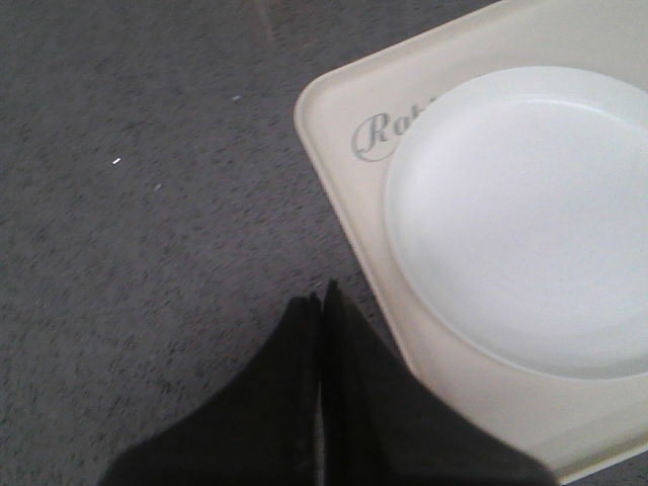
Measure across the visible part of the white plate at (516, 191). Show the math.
Physical size: about 17.6 cm
Edge pixels: (516, 68), (516, 366)
Size in pixels = 366 - 68 = 298 px
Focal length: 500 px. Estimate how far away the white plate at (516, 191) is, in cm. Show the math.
Distance from the camera = focal length * physical size / size in pixels = 500 * 17.6 / 298 = 29.5 cm
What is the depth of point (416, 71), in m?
0.336
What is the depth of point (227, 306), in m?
0.295
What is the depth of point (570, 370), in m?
0.249
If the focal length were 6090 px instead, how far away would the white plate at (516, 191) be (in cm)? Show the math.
Distance from the camera = focal length * physical size / size in pixels = 6090 * 17.6 / 298 = 359.7 cm
